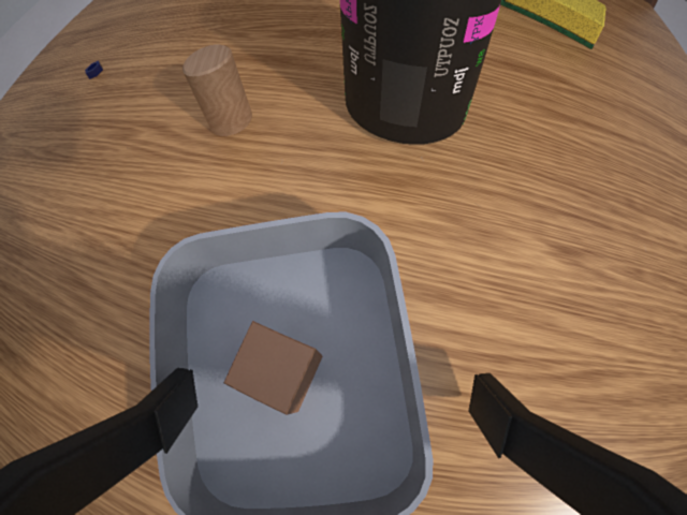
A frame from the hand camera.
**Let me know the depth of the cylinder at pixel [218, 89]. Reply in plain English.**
About 161 millimetres.

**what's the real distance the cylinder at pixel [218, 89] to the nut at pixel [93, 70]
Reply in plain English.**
Close to 198 millimetres.

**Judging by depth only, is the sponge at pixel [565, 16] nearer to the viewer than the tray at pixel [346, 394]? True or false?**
False.

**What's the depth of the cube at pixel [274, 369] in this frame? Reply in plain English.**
It's roughly 117 millimetres from the lens.

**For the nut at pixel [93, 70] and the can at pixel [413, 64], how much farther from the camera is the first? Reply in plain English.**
103 millimetres more distance.

